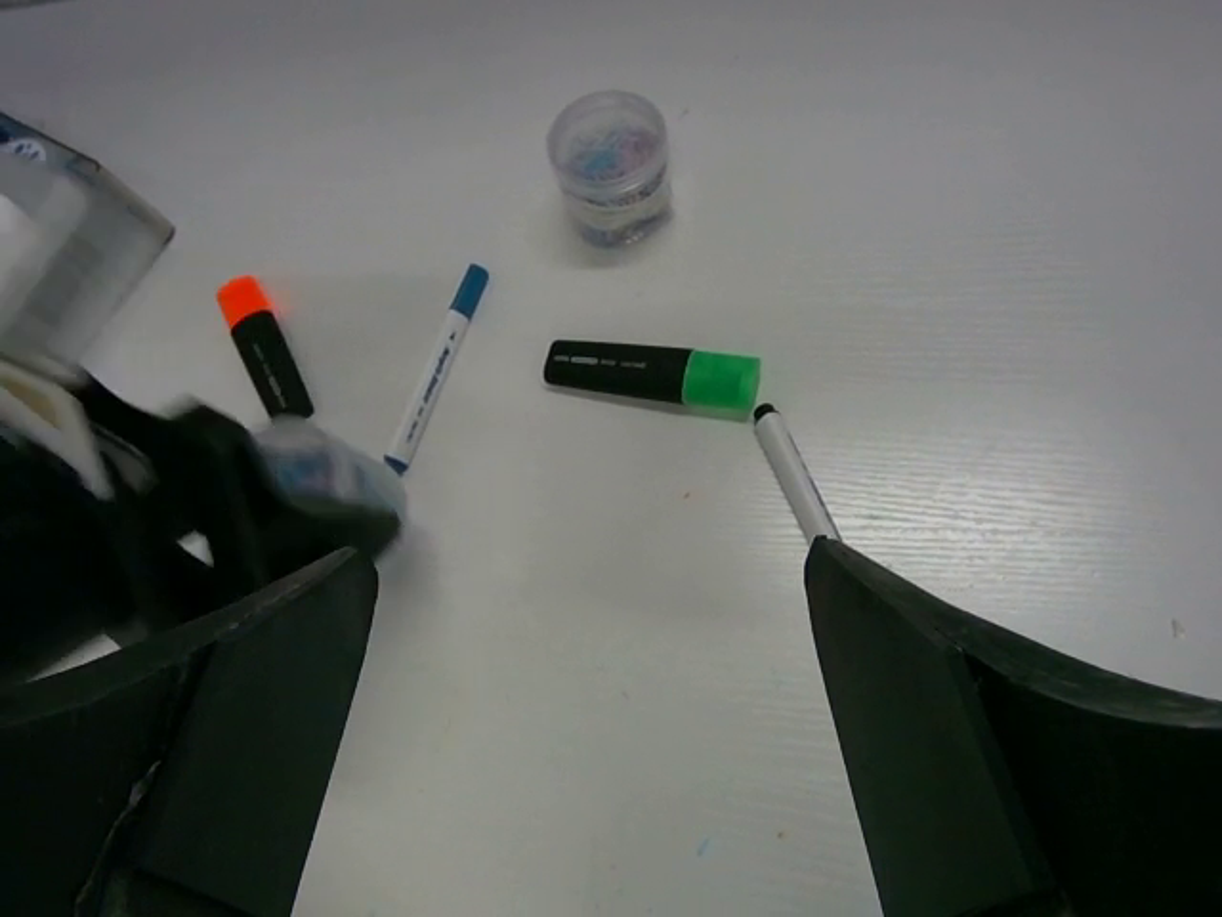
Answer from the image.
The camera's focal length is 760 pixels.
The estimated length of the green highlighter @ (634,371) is 10.3 centimeters.
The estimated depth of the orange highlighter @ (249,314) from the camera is 42.9 centimeters.
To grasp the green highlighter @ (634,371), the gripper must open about 2.4 centimeters.
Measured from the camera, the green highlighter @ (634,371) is 35.6 centimeters away.
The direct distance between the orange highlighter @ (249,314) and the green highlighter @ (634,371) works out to 23.4 centimeters.
